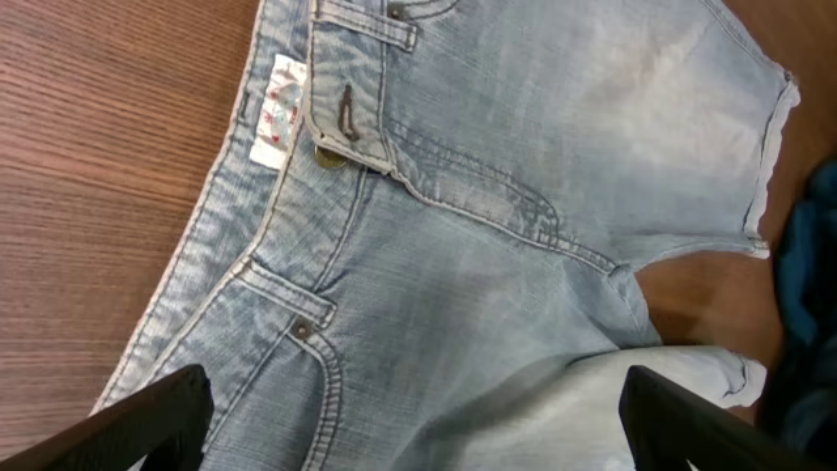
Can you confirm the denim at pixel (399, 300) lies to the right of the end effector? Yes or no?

No

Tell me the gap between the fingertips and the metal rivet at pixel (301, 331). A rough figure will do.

0.14 meters

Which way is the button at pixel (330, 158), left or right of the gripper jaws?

Left

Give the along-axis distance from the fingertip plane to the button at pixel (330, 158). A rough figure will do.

0.13 meters

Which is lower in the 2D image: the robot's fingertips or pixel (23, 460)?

Pixel (23, 460)

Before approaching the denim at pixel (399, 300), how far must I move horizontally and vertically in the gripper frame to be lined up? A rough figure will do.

Left by 0.01 meters, then down by 0.07 meters

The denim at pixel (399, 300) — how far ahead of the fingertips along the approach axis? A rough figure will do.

0.13 meters

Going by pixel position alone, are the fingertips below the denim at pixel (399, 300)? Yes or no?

Yes

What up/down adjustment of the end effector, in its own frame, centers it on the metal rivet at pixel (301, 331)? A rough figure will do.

Down by 0.07 meters

